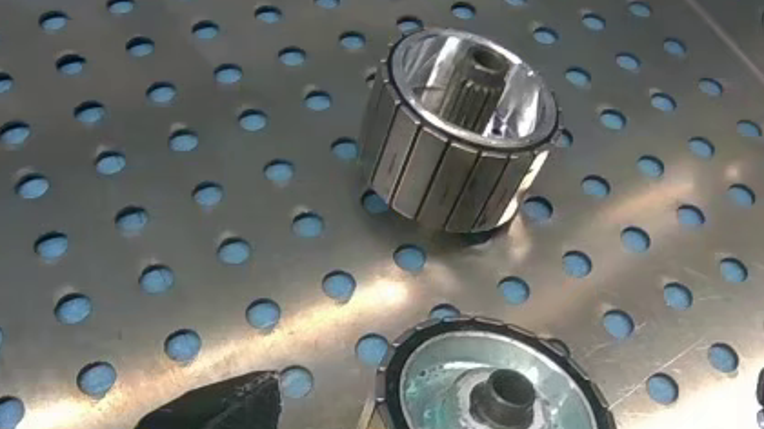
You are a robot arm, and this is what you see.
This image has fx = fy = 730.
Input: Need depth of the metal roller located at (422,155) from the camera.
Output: The metal roller located at (422,155) sits about 16.0 cm away.
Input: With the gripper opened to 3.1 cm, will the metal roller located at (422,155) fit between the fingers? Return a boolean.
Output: False
